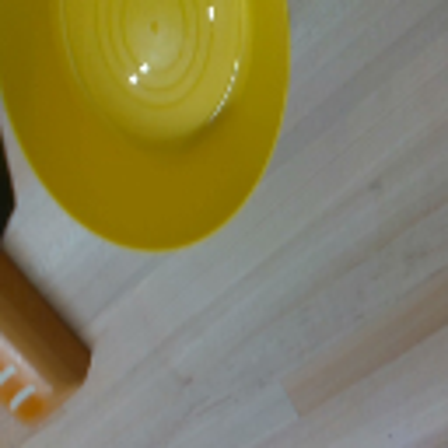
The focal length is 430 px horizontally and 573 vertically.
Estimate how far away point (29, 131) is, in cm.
19.1
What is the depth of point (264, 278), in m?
0.264
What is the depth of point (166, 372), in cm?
29.2
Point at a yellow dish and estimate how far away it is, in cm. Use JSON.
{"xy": [152, 124], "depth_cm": 22.1}
